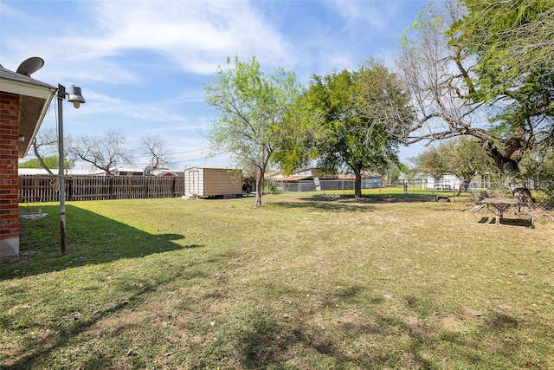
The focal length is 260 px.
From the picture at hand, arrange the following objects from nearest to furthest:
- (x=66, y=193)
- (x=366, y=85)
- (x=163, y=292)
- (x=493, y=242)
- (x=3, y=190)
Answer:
(x=163, y=292) → (x=3, y=190) → (x=493, y=242) → (x=366, y=85) → (x=66, y=193)

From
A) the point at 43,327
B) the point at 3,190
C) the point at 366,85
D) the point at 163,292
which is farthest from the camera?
the point at 366,85

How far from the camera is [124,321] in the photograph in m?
2.70

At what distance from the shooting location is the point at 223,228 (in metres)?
8.09

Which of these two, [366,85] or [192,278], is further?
[366,85]

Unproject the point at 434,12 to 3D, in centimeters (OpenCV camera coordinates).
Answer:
(332, -364, 554)

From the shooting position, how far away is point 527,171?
11875mm

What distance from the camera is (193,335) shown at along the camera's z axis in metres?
2.50

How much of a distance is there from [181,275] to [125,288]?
0.75 metres

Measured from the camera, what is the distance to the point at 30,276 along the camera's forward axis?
3.80m

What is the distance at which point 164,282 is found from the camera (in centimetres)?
373

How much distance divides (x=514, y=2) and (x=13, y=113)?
8.56m

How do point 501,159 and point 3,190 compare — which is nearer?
point 3,190

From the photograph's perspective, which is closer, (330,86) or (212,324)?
(212,324)

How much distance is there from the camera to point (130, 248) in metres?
5.55

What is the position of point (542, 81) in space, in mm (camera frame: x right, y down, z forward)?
(9115, -3569, 9016)

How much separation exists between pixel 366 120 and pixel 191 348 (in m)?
18.9

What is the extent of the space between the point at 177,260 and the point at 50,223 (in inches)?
251

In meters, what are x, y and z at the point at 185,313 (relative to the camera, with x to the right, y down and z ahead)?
(-1.01, 1.41, 2.89)

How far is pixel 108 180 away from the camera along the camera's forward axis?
21.0 m

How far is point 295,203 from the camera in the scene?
17484 mm

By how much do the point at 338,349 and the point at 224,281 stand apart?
2010 mm

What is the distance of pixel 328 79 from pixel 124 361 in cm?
2187
